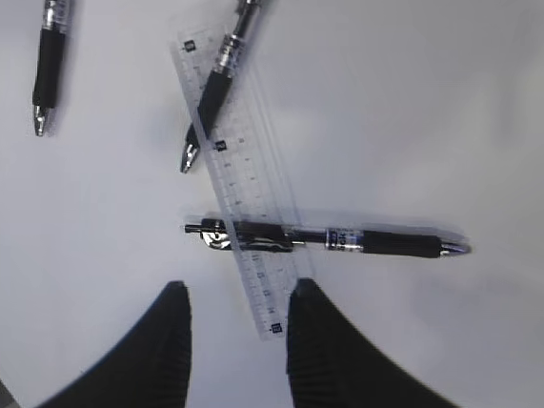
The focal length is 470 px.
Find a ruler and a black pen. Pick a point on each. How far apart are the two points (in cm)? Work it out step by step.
Ruler: pixel (242, 160), depth ~ 24.5 cm
Black pen: pixel (254, 236), depth ~ 24.3 cm
Difference across the image ~ 4.0 cm
Depth difference = 24.5 - 24.3 = 0.2 cm
Distance = sqrt(difference across the image**2 + depth difference**2) = sqrt(4.0**2 + 0.2**2) = 4.0 cm
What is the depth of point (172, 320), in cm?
9.3
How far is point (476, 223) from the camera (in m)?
0.242
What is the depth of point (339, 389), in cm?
7.2
